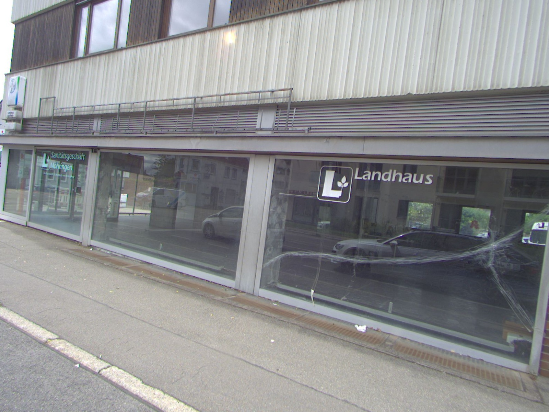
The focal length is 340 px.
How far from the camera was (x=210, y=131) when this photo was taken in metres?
5.99

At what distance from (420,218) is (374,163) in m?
10.8

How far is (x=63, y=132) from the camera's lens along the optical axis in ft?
27.7

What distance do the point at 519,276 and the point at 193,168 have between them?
1260 cm

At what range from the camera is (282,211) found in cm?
599

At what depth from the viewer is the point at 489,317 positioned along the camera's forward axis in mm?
5857

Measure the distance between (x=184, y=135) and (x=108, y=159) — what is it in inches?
130

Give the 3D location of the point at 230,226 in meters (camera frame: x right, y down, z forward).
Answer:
(-1.66, 0.73, 12.46)

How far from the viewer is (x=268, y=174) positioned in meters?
5.58

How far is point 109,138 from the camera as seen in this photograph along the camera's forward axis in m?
7.29

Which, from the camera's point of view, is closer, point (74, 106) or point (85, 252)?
point (85, 252)

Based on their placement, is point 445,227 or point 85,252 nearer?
point 85,252

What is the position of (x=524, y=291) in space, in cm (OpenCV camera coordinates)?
(683, 225, 953)

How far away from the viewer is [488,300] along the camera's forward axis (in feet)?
24.5

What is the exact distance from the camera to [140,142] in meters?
6.75

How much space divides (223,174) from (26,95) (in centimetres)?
647

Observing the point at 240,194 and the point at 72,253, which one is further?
the point at 240,194

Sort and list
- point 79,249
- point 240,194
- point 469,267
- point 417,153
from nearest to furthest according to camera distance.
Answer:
point 417,153 → point 79,249 → point 240,194 → point 469,267

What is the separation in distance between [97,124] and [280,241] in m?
5.24

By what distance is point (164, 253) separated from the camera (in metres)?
7.06

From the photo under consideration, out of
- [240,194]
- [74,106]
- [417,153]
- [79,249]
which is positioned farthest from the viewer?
[240,194]

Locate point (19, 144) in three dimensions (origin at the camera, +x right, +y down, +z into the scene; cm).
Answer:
(-736, -171, 949)

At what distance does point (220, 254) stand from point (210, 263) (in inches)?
56.8
